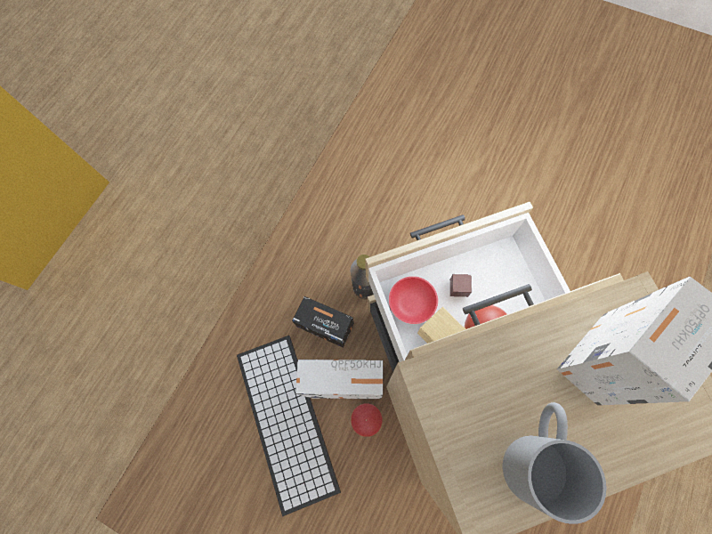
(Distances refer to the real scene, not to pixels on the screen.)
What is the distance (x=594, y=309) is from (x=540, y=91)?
0.913 m

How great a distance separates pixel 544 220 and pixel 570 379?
2.265 feet

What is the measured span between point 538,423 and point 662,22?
1.391 meters

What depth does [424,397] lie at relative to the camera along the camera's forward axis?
1.746 ft

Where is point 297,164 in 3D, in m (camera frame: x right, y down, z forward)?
(-0.276, -0.487, 2.099)

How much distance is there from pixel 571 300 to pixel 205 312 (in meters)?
1.617

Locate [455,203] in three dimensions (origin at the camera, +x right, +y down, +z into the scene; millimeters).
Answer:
(258, -165, 1152)

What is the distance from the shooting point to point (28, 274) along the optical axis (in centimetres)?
191.0

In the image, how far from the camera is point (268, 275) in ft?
3.636

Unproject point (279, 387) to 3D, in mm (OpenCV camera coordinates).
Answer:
(-174, 273, 1005)

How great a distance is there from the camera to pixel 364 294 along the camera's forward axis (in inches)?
40.64

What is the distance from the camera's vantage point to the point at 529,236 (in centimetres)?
77.7

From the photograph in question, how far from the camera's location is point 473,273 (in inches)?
32.42

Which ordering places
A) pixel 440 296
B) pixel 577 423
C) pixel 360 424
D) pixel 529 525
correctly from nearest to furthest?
pixel 529 525
pixel 577 423
pixel 440 296
pixel 360 424

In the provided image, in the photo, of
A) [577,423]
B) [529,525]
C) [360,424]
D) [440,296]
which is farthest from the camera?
[360,424]

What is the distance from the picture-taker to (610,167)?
1.168 meters

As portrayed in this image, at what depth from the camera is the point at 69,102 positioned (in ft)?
7.422

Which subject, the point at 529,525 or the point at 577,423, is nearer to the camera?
the point at 529,525

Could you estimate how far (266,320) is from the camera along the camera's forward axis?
107.2 centimetres

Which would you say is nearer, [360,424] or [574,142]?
[360,424]

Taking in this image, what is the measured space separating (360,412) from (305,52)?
1.996m

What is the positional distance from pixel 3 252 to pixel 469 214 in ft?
5.916

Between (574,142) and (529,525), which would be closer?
(529,525)
